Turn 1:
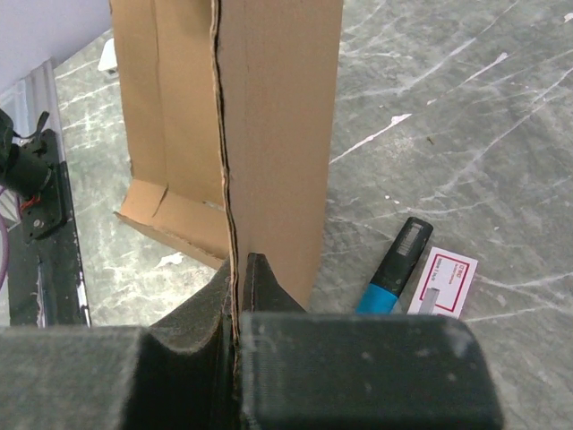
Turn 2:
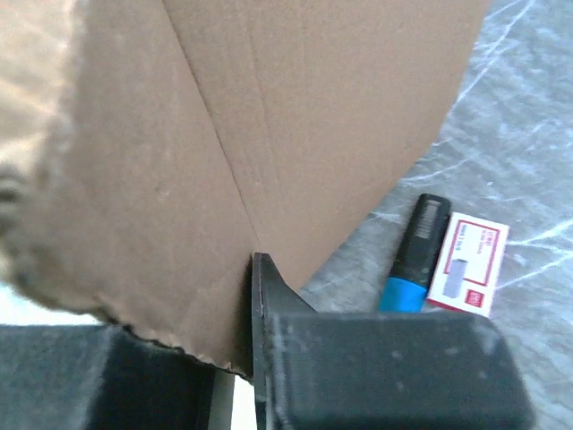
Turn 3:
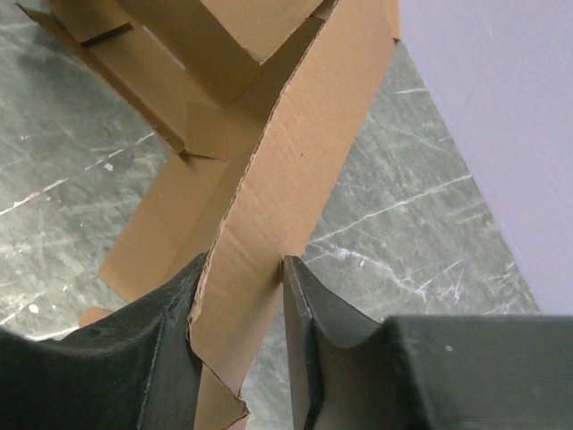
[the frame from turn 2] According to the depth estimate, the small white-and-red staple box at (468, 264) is 27 centimeters from the camera.
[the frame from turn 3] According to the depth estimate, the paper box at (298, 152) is 13 centimeters from the camera.
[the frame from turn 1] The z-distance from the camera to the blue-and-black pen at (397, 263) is 35 centimeters.
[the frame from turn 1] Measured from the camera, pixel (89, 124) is 60 centimeters away.
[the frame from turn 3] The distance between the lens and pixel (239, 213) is 12 centimeters.
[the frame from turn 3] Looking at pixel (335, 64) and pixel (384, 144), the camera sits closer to pixel (335, 64).
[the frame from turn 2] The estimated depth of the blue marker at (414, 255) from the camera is 28 centimeters.
